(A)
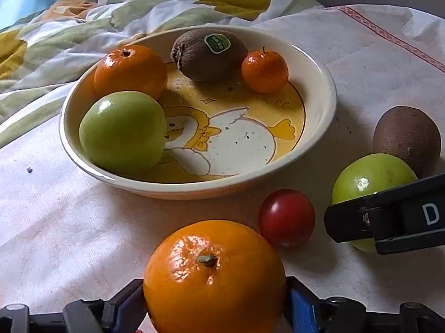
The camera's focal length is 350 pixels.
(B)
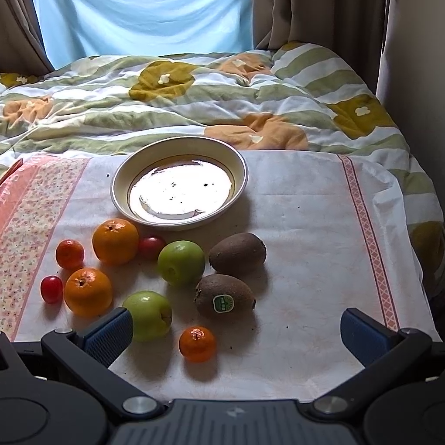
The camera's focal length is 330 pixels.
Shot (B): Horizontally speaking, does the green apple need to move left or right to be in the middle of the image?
right
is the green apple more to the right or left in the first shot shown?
left
